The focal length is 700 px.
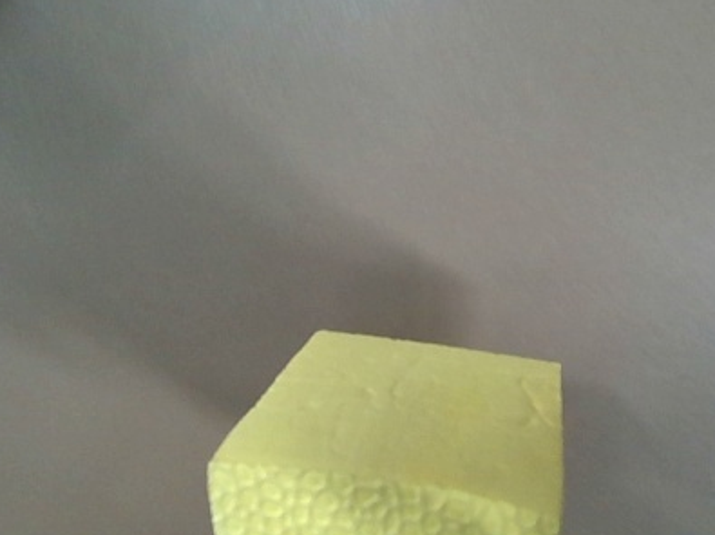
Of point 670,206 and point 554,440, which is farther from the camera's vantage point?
point 670,206

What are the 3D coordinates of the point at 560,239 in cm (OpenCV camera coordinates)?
(6.1, -0.8, 20.5)

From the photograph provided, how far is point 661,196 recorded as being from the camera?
197mm

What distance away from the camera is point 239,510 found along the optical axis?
0.120 metres

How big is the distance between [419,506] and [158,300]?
14.5 centimetres

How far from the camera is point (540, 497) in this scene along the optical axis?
0.108m

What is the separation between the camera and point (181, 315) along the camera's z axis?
232mm

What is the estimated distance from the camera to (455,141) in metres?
0.206

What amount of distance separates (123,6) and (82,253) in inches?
3.02

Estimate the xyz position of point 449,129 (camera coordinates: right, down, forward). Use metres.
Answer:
(0.027, -0.040, 0.206)

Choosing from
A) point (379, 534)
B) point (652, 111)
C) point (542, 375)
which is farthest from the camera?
point (652, 111)

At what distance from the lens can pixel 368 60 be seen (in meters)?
0.207

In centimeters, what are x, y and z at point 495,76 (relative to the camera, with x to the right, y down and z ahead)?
(4.0, -5.5, 20.1)

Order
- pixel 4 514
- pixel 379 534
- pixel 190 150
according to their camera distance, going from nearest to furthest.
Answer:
pixel 379 534
pixel 190 150
pixel 4 514

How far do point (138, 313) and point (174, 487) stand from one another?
0.061 meters

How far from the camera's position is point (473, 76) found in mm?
202

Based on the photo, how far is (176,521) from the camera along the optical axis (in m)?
0.246

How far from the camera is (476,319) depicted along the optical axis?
21.4cm

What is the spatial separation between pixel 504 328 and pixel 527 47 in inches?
3.25

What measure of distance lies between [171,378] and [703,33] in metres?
0.193

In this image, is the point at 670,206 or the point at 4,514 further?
the point at 4,514

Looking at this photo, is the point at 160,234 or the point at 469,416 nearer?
the point at 469,416

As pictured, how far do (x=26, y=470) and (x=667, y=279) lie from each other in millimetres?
224
